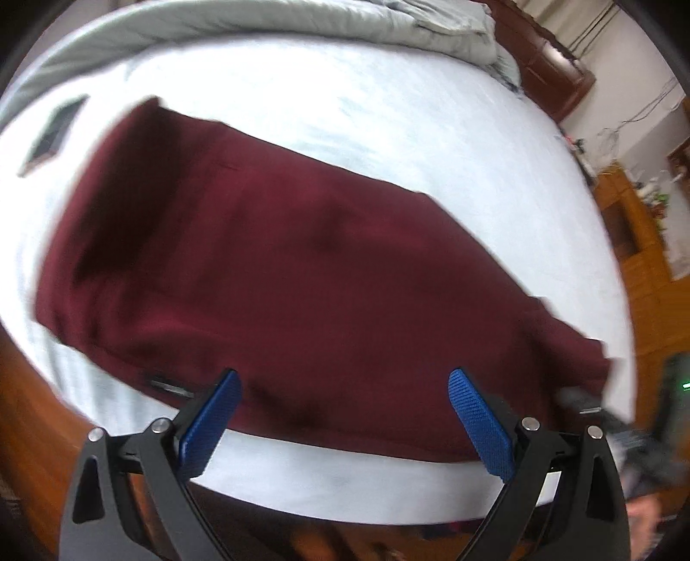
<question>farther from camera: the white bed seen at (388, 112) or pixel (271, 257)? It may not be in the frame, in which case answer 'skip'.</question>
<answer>The white bed seen at (388, 112)</answer>
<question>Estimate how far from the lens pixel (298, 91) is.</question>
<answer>260 millimetres</answer>
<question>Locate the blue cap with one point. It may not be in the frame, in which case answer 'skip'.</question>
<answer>skip</answer>
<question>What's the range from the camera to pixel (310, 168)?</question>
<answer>194 millimetres</answer>
